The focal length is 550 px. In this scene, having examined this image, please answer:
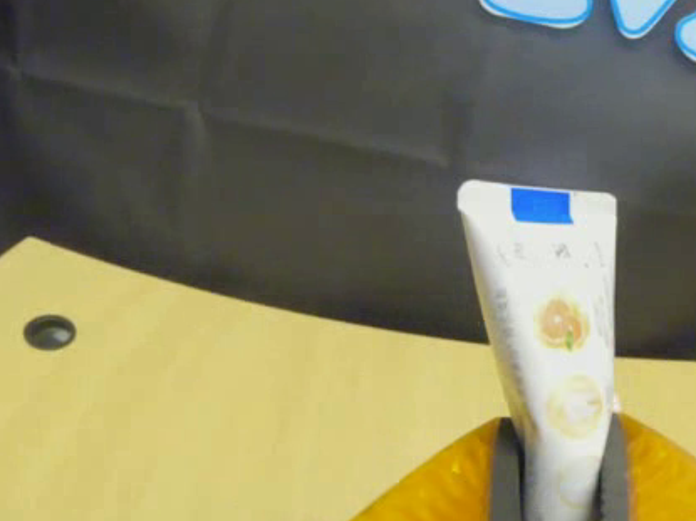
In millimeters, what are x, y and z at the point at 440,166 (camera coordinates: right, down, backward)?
(105, -123, -608)

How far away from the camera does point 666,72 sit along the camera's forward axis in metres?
0.49

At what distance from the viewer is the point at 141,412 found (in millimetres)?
439

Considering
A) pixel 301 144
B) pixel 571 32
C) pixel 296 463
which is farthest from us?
pixel 301 144

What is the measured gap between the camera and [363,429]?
1.512 ft

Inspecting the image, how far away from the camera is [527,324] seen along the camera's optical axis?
109 millimetres

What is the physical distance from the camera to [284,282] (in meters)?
0.73

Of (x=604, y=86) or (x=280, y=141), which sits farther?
(x=280, y=141)

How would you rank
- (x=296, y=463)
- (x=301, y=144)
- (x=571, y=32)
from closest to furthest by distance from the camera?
(x=296, y=463) < (x=571, y=32) < (x=301, y=144)

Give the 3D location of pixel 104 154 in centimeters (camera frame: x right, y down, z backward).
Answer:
(-36.2, -14.6, -70.5)

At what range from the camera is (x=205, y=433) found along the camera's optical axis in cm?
43.2

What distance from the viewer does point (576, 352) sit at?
0.11 m

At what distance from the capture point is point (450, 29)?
53.5 cm

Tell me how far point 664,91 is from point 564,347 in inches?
21.83

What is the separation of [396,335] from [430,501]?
49.7cm

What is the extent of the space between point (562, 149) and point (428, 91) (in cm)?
17.4

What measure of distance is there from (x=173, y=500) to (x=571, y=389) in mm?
361

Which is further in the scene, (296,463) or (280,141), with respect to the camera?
(280,141)

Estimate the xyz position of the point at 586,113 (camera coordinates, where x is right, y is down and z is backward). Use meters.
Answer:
(0.262, -0.190, -0.538)

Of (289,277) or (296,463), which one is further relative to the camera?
(289,277)

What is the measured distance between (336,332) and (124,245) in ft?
1.26

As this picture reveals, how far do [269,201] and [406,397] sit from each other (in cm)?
32.4

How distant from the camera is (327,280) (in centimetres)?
71.1
